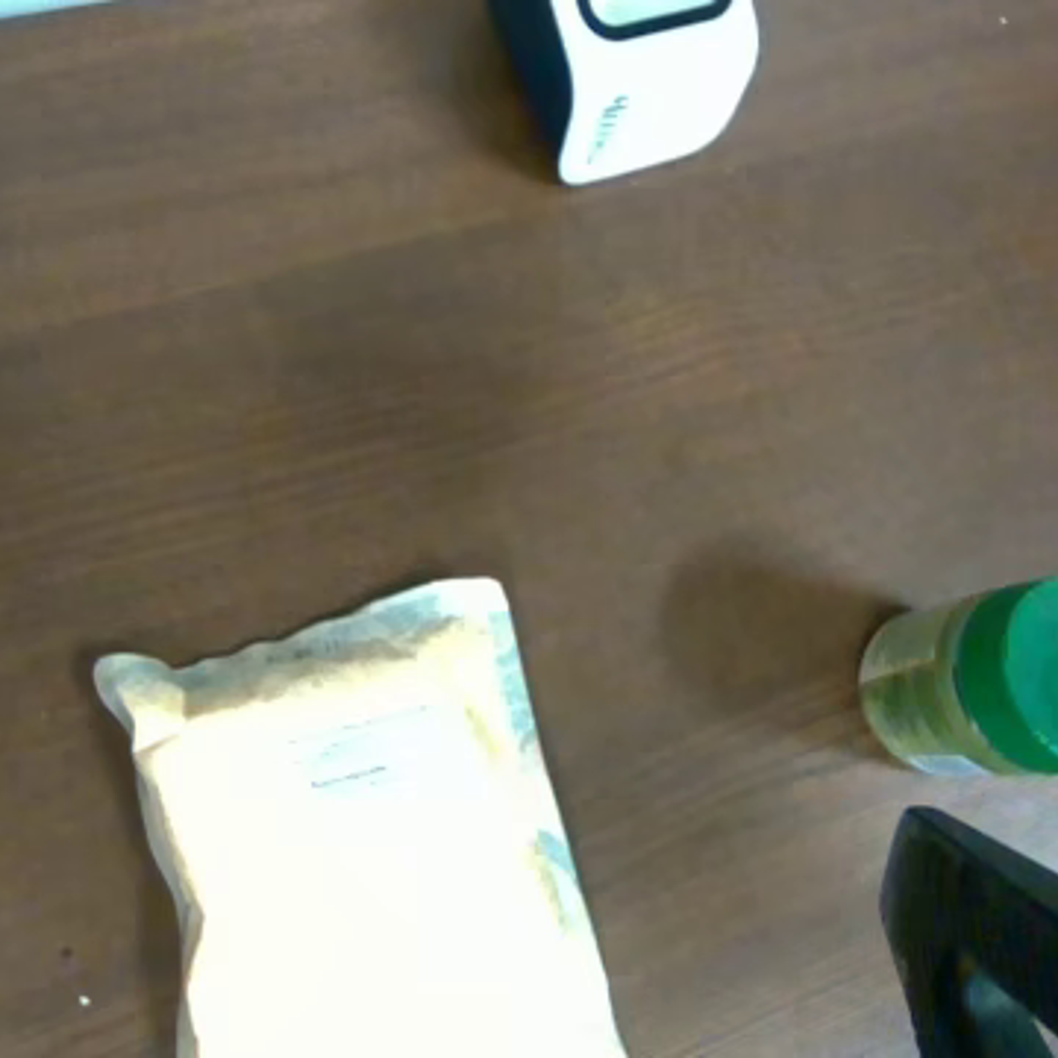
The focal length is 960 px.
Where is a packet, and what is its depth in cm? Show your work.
Location: (348, 794)
Endpoints: (178, 899), (556, 812)
Apparent size = √((556 − 178)² + (899 − 812)²) = 388 px
Physical size ≈ 13.3 cm
Distance = focal length × physical size / apparent size = 960 × 13.3 / 388 = 32.9 cm
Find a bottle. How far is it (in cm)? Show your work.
Location: (1021, 680)
Endpoints: (1014, 586), (1025, 771)
Apparent size = √((1025 − 1014)² + (771 − 586)²) = 185 px
Physical size ≈ 6.1 cm
Distance = focal length × physical size / apparent size = 960 × 6.1 / 185 = 31.7 cm
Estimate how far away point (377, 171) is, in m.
0.417
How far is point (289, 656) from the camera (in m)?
0.347
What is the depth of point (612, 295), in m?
0.419
